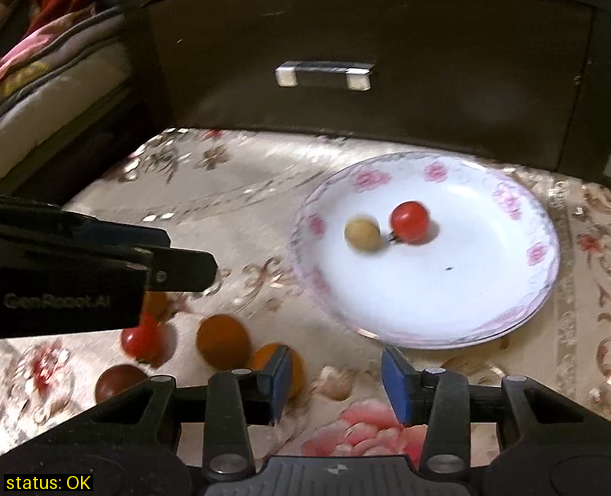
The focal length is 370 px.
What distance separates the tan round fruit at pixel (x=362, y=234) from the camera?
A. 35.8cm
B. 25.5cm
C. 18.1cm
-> B
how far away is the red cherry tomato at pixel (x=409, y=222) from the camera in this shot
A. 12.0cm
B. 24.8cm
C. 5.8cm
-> B
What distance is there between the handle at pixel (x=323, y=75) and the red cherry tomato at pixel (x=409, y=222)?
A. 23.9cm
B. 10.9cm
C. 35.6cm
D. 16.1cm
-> D
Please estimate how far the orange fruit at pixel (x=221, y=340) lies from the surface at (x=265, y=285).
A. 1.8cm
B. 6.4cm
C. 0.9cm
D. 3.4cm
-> B
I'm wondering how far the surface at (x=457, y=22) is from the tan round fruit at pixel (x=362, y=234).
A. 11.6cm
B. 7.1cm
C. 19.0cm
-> C
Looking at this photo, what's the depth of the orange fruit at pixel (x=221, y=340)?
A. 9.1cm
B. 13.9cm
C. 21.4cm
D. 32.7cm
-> C
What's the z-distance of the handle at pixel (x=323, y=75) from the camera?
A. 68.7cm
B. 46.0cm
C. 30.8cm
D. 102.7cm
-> C
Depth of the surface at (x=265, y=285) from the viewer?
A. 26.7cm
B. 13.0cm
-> A
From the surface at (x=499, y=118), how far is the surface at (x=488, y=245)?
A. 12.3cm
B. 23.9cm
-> A
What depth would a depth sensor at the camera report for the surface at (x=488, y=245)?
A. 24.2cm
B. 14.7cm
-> A
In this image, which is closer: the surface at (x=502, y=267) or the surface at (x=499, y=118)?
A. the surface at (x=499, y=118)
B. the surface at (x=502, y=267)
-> B
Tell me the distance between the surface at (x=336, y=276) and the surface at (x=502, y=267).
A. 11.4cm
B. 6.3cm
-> A
